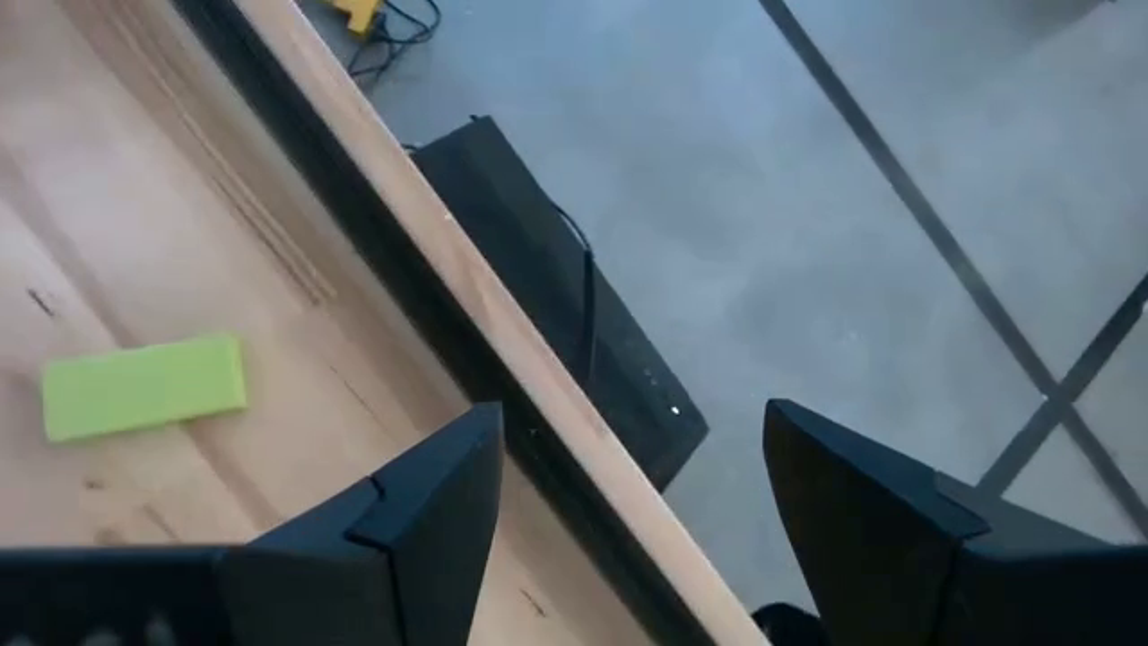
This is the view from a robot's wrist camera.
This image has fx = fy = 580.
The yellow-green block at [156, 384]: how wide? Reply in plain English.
The width across the yellow-green block at [156, 384] works out to 1.2 in.
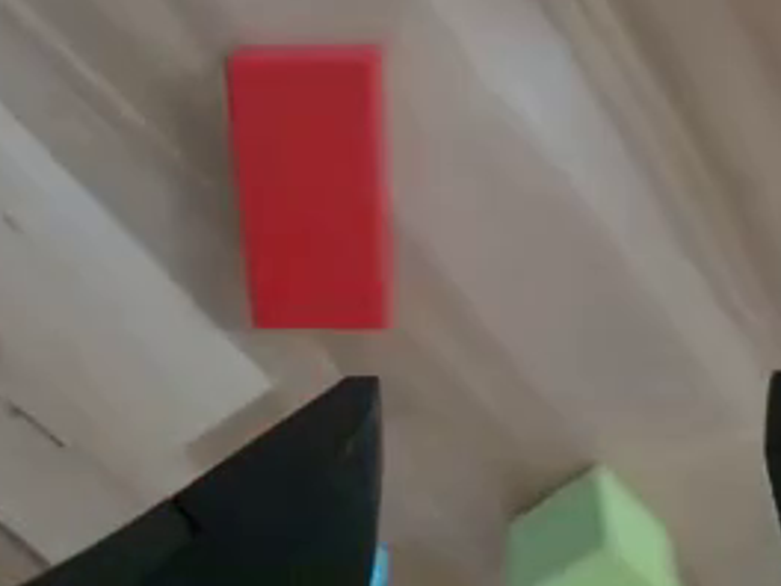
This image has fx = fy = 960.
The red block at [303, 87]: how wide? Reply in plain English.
The width across the red block at [303, 87] works out to 1.2 in.
